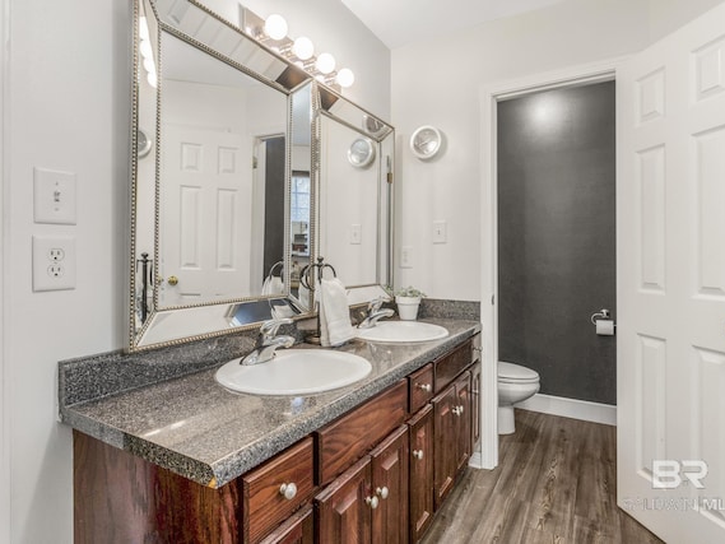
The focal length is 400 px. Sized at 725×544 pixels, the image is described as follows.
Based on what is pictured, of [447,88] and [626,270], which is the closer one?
[626,270]

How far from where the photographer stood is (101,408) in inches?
36.3

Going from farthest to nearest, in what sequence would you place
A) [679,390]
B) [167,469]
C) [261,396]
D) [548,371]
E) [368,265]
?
[548,371] > [368,265] > [679,390] > [261,396] > [167,469]

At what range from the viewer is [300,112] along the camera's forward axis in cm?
163

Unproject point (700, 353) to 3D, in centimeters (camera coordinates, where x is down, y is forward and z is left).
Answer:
(30, 144, -123)

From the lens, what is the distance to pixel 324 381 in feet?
4.36

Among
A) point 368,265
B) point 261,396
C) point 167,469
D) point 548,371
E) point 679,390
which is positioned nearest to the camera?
point 167,469

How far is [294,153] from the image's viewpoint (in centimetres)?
162

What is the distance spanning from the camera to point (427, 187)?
233cm

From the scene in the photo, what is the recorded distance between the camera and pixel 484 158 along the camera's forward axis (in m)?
2.13

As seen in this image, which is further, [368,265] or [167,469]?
[368,265]

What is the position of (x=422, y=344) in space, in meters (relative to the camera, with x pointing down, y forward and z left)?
(0.29, 1.59, -0.24)

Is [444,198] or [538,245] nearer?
[444,198]

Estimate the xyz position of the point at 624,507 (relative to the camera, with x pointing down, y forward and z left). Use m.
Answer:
(1.05, 1.77, -1.17)

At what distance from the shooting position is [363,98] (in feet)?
7.19

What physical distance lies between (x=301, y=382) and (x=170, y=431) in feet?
1.88

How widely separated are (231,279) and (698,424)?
1755 millimetres

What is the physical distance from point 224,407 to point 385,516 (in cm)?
65

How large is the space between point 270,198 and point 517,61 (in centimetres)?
154

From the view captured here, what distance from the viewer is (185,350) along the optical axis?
1.18 metres

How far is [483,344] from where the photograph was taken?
216 cm

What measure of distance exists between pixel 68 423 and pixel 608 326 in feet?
9.61

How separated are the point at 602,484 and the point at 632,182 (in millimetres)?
1487
